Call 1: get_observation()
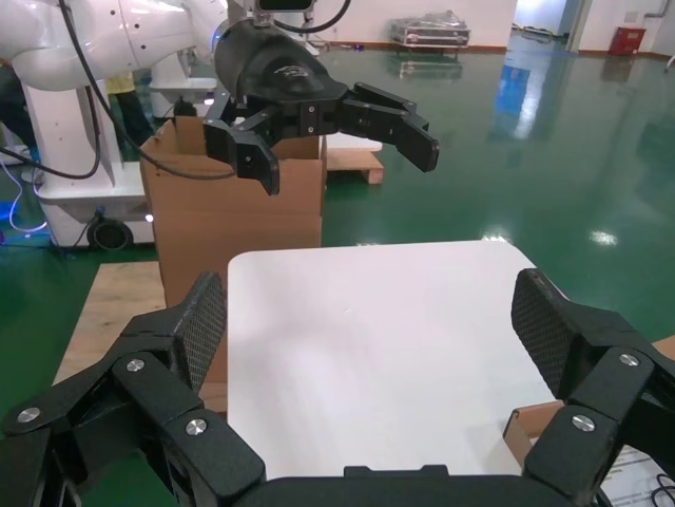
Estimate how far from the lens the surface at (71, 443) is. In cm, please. approximately 8.9 cm
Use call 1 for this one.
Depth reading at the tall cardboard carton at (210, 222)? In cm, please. approximately 111.0 cm
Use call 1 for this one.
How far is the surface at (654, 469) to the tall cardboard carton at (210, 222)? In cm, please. approximately 95.2 cm
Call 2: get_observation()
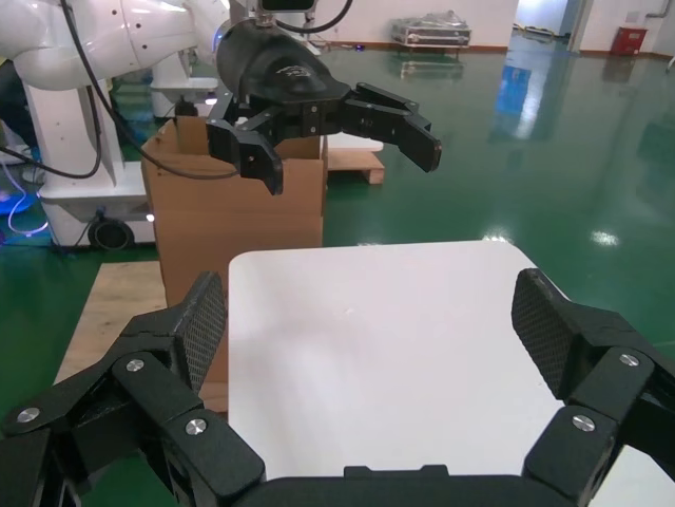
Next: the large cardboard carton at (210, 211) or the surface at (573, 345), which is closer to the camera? the surface at (573, 345)
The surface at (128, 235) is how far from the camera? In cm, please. approximately 254.7 cm
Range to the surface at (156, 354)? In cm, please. approximately 10.7 cm
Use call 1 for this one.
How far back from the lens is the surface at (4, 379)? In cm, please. approximately 171.0 cm
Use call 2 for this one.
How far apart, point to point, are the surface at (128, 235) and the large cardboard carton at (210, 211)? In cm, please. approximately 168.2 cm
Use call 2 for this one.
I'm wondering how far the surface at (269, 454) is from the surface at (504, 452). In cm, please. approximately 27.8 cm
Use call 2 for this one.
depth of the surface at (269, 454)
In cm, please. approximately 53.6 cm
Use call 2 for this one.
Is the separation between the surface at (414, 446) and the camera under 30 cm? no
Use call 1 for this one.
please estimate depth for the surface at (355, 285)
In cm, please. approximately 81.4 cm
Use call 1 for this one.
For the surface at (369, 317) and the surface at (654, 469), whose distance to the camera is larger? the surface at (369, 317)
